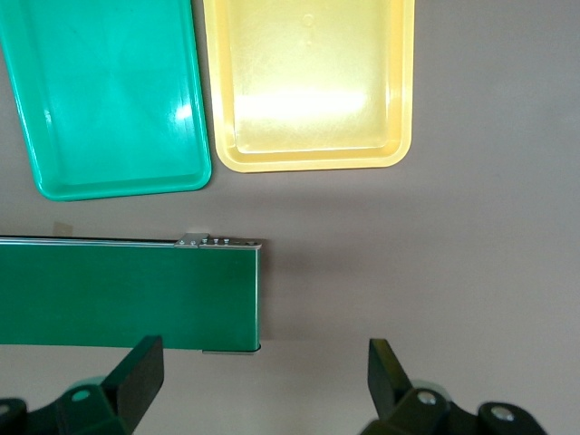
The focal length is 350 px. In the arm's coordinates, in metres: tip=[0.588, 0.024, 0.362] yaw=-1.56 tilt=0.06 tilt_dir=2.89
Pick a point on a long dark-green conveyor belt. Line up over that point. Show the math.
Long dark-green conveyor belt: at (119, 290)
Going straight down, the gripper lands at: (286, 216)
Offset right in the picture: about -0.227 m
Offset up in the picture: about -0.087 m
Picture right, in the arm's axes = (cos(yaw), sin(yaw)) = (cos(-1.56), sin(-1.56)) = (0.011, -1.000)
Picture up, in the arm's axes = (-sin(yaw), cos(yaw)) = (1.000, 0.011)
Move = offset right * picture right + offset up * picture up = -0.227 * (0.011, -1.000) + (-0.087) * (1.000, 0.011) = (-0.089, 0.226) m
Target = tip + move = (0.588, 0.024) + (-0.089, 0.226) = (0.499, 0.250) m
Distance to move = sqrt((-0.089)^2 + 0.226^2) = 0.243 m
Lined up before the move (within 0.02 m)? 0.243 >= 0.02, so no
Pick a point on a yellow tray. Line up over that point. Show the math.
Yellow tray: at (307, 91)
Going straight down, the gripper lands at: (286, 216)
Offset right in the picture: about 0.033 m
Offset up in the picture: about 0.176 m
Picture right, in the arm's axes = (cos(yaw), sin(yaw)) = (cos(-1.56), sin(-1.56)) = (0.011, -1.000)
Picture up, in the arm's axes = (-sin(yaw), cos(yaw)) = (1.000, 0.011)
Move = offset right * picture right + offset up * picture up = 0.033 * (0.011, -1.000) + 0.176 * (1.000, 0.011) = (0.176, -0.031) m
Target = tip + move = (0.588, 0.024) + (0.176, -0.031) = (0.764, -0.007) m
Distance to move = sqrt(0.176^2 + (-0.031)^2) = 0.179 m
Lined up before the move (within 0.02 m)? 0.179 >= 0.02, so no
